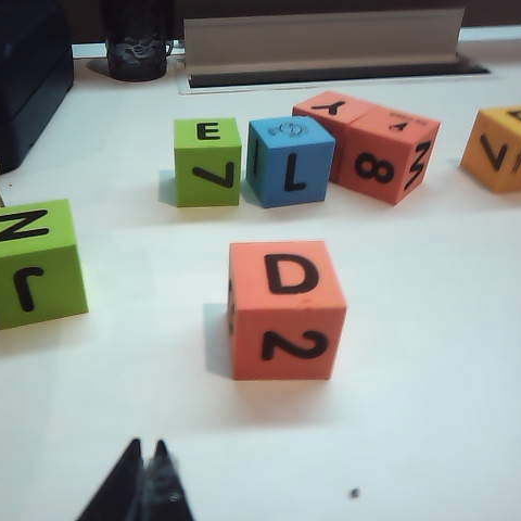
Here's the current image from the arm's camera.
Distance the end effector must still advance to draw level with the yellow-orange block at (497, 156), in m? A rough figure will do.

0.31

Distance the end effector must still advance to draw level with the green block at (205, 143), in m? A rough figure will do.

0.29

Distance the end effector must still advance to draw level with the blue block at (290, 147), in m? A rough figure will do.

0.28

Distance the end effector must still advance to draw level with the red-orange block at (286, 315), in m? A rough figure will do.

0.12

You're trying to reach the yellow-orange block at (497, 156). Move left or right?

right

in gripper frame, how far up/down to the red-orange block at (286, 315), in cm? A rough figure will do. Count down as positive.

5

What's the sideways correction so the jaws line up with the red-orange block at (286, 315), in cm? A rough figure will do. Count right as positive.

5

